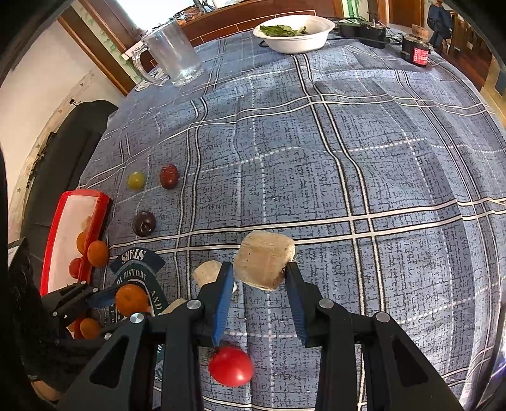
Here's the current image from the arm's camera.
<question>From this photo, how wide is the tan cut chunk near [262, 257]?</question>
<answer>Around 1.1 inches</answer>
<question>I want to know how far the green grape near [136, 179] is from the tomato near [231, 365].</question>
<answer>Around 9.1 inches</answer>
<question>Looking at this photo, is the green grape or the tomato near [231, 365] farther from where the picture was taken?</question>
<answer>The green grape</answer>
